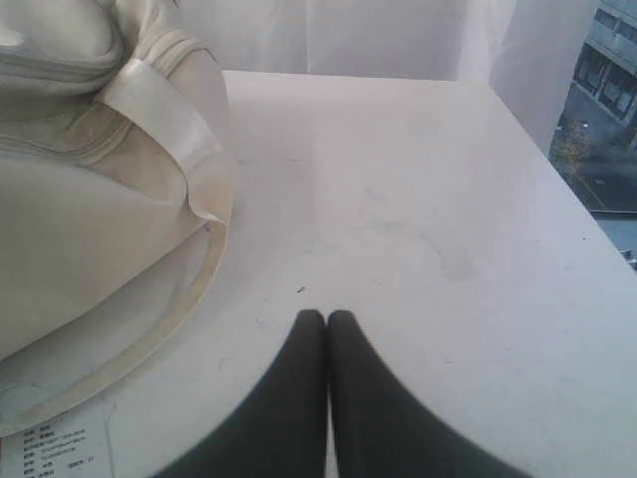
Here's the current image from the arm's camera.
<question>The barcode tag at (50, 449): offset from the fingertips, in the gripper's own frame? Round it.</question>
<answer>5 inches to the left; 5 inches down; 4 inches forward</answer>
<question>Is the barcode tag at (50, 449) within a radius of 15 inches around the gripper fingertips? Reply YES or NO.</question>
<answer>YES</answer>
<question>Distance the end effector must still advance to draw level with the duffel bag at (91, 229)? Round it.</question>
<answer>6 inches</answer>
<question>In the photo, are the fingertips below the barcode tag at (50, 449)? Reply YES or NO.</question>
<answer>NO</answer>
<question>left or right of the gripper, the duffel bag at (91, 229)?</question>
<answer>left</answer>
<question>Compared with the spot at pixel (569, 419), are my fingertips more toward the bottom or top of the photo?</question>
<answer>top</answer>
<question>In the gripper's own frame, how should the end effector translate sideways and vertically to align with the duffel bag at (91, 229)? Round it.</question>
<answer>5 inches to the left; 1 inch down</answer>
